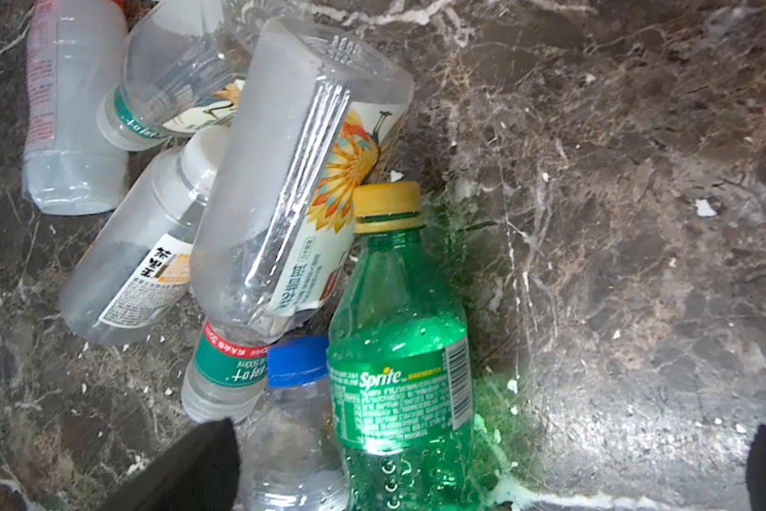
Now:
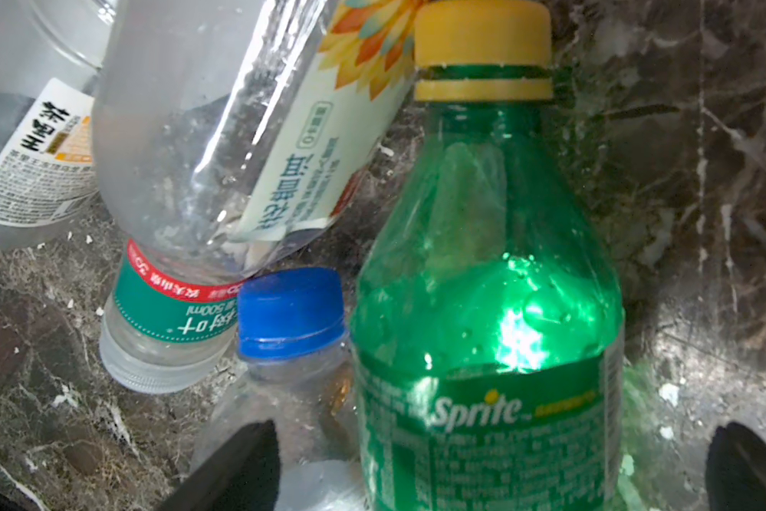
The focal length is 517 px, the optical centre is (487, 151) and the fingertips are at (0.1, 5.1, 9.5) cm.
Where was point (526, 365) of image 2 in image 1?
[404, 354]
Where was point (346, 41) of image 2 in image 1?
[319, 208]
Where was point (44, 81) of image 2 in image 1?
[159, 235]
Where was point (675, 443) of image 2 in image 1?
[519, 416]
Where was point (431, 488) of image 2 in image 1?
[361, 421]
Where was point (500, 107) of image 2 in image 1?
[397, 233]
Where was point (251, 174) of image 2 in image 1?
[276, 277]
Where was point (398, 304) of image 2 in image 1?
[346, 334]
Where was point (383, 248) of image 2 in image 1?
[340, 309]
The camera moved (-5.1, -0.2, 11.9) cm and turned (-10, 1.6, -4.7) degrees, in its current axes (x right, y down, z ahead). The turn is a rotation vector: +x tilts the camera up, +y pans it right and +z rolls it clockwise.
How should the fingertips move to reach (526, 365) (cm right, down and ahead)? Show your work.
Match in image 1: (404, 354)
Lens distortion: small
With the camera's turn undone = (404, 354) rotated by (10, -1.6, 4.7) degrees = (382, 249)
Disparity in x = 382 − 526 = -144 px
Pixels from centre = 382 − 487 = -105 px
Depth = (focal length × move right − pixels from centre × move ahead) ÷ disparity = (517 × (-5.1) − (-105) × 11.9) ÷ (-144) = (-2636.7 − (-1249.5)) ÷ (-144) = -1387.2 ÷ (-144) = 9.6 cm
Right of the camera ≈ 0.7 cm
Down from the camera ≈ 3.7 cm
From the fingertips = (right, down, depth) − fingertips = (0.7, 3.7, 9.6) − (0.1, 5.1, 9.5) = (0.6, -1.4, 0.1) cm
Is that point where the fingertips would close? maybe
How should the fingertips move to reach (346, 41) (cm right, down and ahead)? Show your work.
Match in image 1: (319, 208)
Lens distortion: small, but non-square pixels can throw off triangulation
Depth by eye ≈ 10.7 cm
Right of the camera ≈ -2.9 cm
Down from the camera ≈ -2.1 cm
From the fingertips = (right, down, depth) − fingertips = (-2.9, -2.1, 10.7) − (0.1, 5.1, 9.5) = (-3.0, -7.2, 1.2) cm
Is that point where the fingertips would close? no
